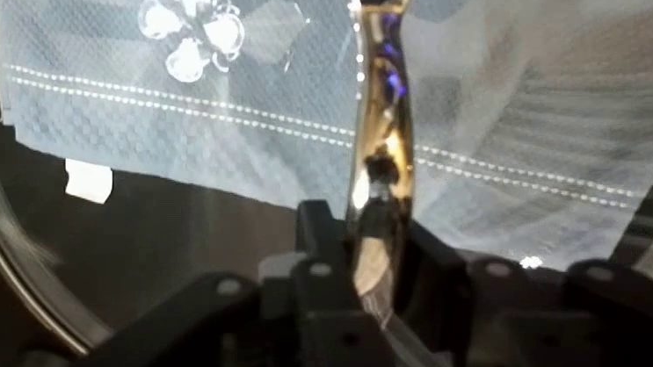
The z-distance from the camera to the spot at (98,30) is 384 millimeters.
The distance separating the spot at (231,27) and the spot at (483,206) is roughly 184 millimeters.
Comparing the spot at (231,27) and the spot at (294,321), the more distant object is the spot at (231,27).
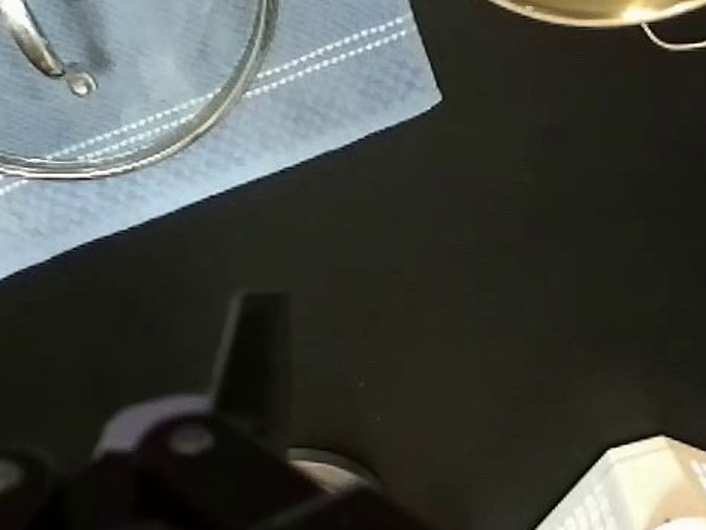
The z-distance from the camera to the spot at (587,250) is 742 millimeters.
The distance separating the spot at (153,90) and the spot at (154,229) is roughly 98 millimeters.
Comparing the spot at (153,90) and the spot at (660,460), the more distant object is the spot at (660,460).
